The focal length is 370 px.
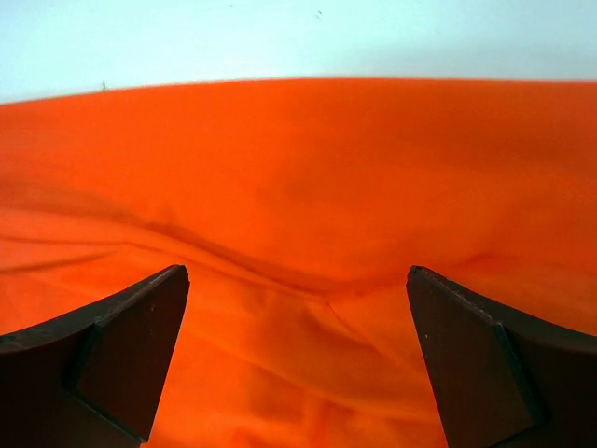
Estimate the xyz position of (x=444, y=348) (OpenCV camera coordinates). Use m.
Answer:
(0.045, 0.038, 0.110)

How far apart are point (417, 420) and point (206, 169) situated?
0.182 metres

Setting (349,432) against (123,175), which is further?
(123,175)

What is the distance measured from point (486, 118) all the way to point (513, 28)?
0.048 m

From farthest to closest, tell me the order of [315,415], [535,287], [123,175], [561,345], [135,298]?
[123,175] > [315,415] > [535,287] > [135,298] > [561,345]

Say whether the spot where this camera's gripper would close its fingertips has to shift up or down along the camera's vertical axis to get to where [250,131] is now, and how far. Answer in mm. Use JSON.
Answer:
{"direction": "up", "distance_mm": 74}

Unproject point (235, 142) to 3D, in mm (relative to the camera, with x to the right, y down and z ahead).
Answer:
(-35, -47, 216)

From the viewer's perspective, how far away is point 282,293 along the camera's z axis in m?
0.209

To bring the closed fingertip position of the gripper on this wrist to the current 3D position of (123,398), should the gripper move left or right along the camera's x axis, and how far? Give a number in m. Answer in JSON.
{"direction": "left", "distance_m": 0.046}

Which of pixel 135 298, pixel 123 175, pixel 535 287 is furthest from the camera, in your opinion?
pixel 123 175

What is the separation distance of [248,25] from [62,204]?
0.540ft

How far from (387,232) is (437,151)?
5.0cm

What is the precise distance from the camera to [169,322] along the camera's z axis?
130 millimetres

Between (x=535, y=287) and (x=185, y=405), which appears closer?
(x=535, y=287)

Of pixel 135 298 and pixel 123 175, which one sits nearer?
pixel 135 298

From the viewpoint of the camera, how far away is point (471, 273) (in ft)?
0.628

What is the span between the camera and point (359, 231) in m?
0.200

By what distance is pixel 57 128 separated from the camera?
24.2 centimetres

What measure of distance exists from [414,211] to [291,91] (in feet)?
0.314

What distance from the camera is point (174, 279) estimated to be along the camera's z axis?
13.5 cm

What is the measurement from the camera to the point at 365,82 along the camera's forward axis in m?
0.200

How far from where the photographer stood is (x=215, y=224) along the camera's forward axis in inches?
8.56

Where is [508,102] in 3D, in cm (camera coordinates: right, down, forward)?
(10.8, -6.1, 18.4)

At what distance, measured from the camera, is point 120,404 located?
95 mm

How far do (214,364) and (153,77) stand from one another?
18.1cm

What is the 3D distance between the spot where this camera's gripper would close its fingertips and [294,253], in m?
0.059

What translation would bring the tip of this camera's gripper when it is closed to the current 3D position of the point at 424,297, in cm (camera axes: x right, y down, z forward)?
(4.5, 0.5, -2.2)
